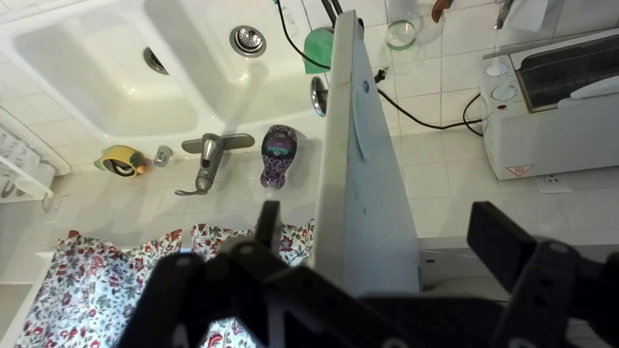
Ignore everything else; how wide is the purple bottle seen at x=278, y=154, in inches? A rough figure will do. 4 inches
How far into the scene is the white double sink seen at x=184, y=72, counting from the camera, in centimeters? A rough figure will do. 98 centimeters
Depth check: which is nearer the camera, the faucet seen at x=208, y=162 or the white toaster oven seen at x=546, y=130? The white toaster oven
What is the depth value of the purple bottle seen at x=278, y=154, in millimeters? 1000 millimeters
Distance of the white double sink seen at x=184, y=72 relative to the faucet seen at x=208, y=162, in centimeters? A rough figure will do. 27 centimeters
